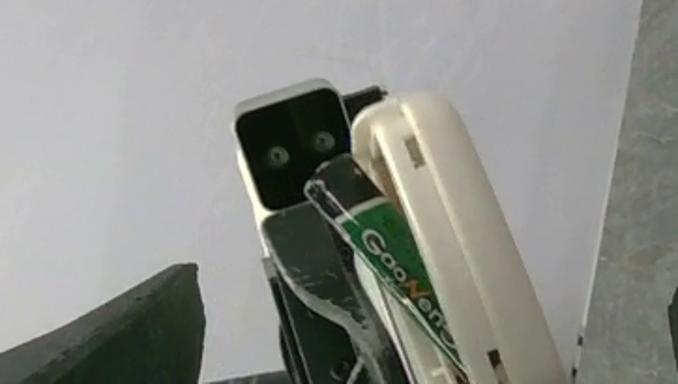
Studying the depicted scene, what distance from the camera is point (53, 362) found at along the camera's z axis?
10.1 cm

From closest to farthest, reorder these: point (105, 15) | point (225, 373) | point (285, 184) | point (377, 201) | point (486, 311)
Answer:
point (486, 311)
point (377, 201)
point (285, 184)
point (105, 15)
point (225, 373)

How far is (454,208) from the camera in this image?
0.363 ft

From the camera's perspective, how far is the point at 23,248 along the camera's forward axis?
2.299 feet

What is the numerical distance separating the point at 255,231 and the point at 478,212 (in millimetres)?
611

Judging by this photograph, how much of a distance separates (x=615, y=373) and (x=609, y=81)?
0.872 ft

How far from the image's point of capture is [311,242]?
27.1cm

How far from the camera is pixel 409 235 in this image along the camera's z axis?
12.7 cm

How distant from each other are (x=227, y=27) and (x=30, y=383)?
2.028 ft

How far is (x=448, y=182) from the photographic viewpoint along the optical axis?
11.1 cm

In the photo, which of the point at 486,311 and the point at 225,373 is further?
the point at 225,373

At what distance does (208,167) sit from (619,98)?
0.360 metres

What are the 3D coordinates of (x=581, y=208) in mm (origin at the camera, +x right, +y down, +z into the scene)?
(228, 16, 738)

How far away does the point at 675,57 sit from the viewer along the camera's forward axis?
0.567 meters

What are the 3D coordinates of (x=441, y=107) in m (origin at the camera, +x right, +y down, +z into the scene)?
(0.015, -0.012, 0.115)

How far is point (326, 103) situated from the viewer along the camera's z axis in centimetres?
30.8

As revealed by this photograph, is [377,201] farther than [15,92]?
No

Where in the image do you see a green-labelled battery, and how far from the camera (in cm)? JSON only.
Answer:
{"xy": [401, 283], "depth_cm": 13.1}
